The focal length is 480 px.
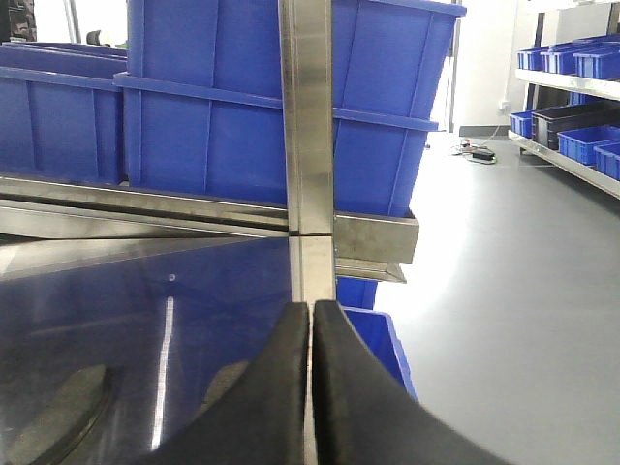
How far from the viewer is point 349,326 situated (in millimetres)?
108

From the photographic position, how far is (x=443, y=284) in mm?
2589

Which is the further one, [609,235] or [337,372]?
[609,235]

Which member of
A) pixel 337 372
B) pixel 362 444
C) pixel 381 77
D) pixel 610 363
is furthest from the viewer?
pixel 610 363

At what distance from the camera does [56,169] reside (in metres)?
0.77

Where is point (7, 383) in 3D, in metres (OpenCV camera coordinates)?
(-0.236, 0.129, 0.375)

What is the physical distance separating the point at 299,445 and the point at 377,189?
2.260 ft

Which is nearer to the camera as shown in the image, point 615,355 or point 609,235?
point 615,355

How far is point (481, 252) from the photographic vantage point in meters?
2.93

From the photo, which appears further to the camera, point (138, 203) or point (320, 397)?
point (138, 203)

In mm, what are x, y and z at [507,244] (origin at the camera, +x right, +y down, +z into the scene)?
(1246, 169, 3022)

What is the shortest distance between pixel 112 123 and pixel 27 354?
0.43 metres

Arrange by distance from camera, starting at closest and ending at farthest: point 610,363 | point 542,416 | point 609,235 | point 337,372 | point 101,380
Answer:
point 337,372 → point 101,380 → point 542,416 → point 610,363 → point 609,235

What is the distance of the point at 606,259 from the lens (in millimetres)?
2799

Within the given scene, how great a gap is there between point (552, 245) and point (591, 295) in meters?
0.60

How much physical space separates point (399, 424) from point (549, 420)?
75.88 inches

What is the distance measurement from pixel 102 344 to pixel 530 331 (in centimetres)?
214.4

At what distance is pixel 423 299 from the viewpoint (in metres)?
2.44

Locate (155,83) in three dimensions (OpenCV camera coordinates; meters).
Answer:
(-0.215, -0.188, 0.671)

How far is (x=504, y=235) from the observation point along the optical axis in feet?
10.33

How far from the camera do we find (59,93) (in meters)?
0.72

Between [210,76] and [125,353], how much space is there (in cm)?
41.8

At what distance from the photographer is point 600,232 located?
3152 millimetres
